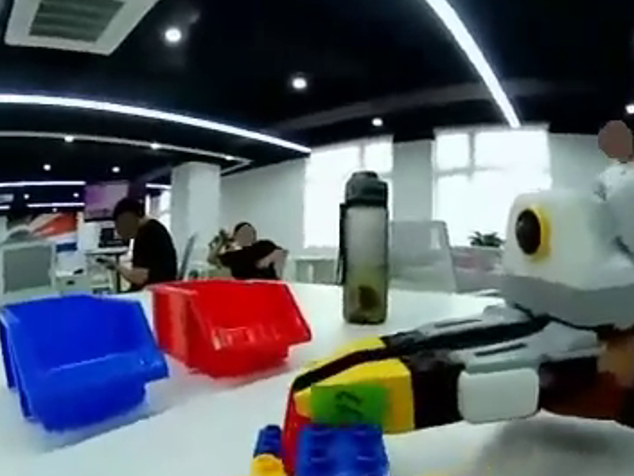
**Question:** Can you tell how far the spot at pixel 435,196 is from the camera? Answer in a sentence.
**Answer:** From the viewpoint of this photo, the spot at pixel 435,196 is 500 cm away.

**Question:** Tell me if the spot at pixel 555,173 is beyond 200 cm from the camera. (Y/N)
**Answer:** Y

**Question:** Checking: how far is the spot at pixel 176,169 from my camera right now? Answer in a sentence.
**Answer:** From the lens, the spot at pixel 176,169 is about 635 cm away.

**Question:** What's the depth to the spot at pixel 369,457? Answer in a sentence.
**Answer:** The distance from the camera to the spot at pixel 369,457 is 11 cm.

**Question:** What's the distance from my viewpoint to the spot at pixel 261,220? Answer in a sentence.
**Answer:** The depth of the spot at pixel 261,220 is 644 cm.

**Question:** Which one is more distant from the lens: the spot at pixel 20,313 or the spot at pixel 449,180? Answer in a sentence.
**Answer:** Of the two, the spot at pixel 20,313 and the spot at pixel 449,180, the farther is the spot at pixel 449,180.

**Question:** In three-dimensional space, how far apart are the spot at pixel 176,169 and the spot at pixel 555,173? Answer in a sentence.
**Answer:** distance from the spot at pixel 176,169 to the spot at pixel 555,173 is roughly 591 cm

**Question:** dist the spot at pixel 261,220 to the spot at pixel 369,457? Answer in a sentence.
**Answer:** The segment joining the spot at pixel 261,220 and the spot at pixel 369,457 has a length of 641 cm.

